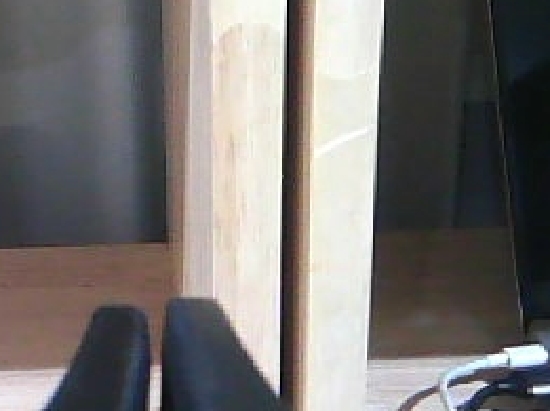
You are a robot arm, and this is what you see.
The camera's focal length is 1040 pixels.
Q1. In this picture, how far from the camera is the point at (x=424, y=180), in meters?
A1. Its depth is about 0.651 meters.

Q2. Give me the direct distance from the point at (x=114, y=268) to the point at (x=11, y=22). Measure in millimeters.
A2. Estimated: 163 millimeters.

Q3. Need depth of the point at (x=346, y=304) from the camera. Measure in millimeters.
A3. About 279 millimeters.

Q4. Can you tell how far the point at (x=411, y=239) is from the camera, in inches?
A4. About 23.7 inches.

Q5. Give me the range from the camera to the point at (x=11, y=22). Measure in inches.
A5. About 23.7 inches from the camera.

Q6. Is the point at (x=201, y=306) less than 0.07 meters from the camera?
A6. No

